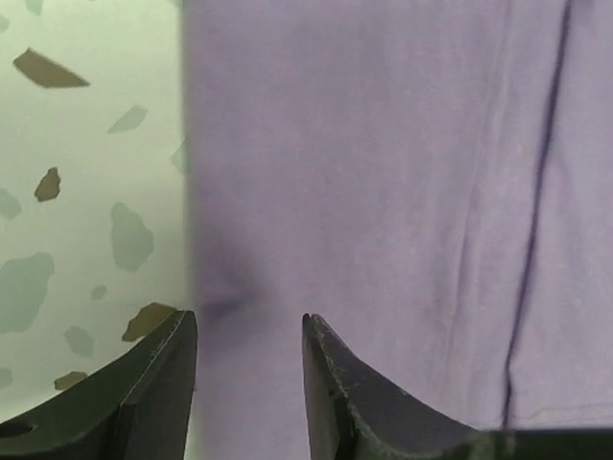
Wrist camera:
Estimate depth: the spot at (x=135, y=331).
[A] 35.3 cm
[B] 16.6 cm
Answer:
B
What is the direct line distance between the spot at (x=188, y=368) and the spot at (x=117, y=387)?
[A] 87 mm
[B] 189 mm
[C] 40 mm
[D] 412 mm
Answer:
C
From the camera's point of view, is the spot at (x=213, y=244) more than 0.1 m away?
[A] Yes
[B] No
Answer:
A
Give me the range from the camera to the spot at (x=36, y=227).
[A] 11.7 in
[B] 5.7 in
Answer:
B
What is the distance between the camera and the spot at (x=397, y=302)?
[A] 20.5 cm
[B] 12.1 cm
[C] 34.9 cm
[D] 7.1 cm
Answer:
A
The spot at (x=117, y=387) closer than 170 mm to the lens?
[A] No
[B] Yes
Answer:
B
